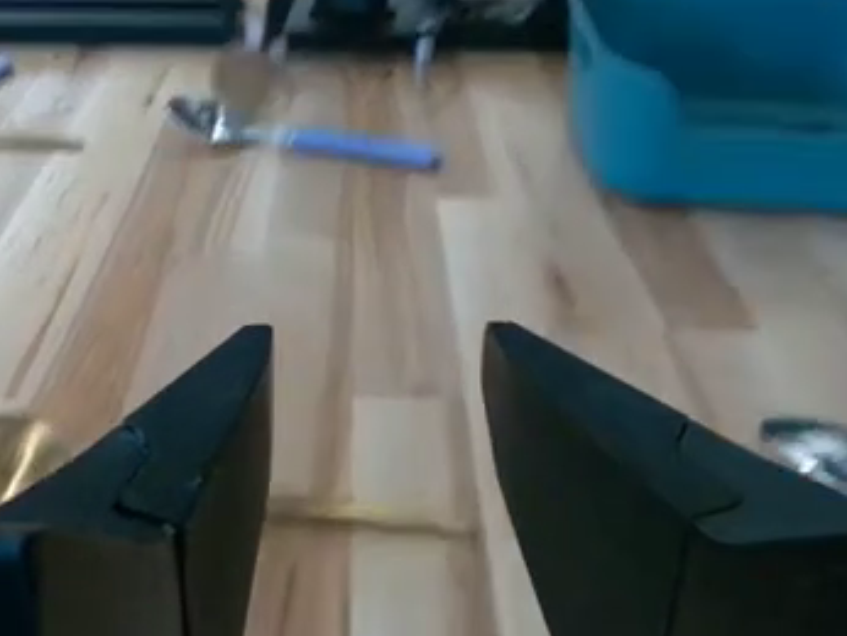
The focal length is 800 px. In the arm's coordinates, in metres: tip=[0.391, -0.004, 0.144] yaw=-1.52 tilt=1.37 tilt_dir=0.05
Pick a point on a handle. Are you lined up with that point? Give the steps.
Handle: at (317, 143)
Where the gripper would land if lowered vertically: below the image
Offset right in the image ≈ -0.012 m
Offset up in the image ≈ 0.344 m
Image right, in the arm's axes = (cos(yaw), sin(yaw)) = (cos(-1.52), sin(-1.52)) = (0.051, -0.999)
Image up, in the arm's axes = (-sin(yaw), cos(yaw)) = (0.999, 0.051)
Move = offset right · image right + offset up · image up = -0.012 · (0.051, -0.999) + 0.344 · (0.999, 0.051) = (0.343, 0.030) m
Target = tip + move = (0.391, -0.004) + (0.343, 0.030) = (0.734, 0.026) m
Distance to move = √(0.343² + 0.030²) = 0.344 m
Lined up (within 0.02 m)? 0.344 ≥ 0.02, so no
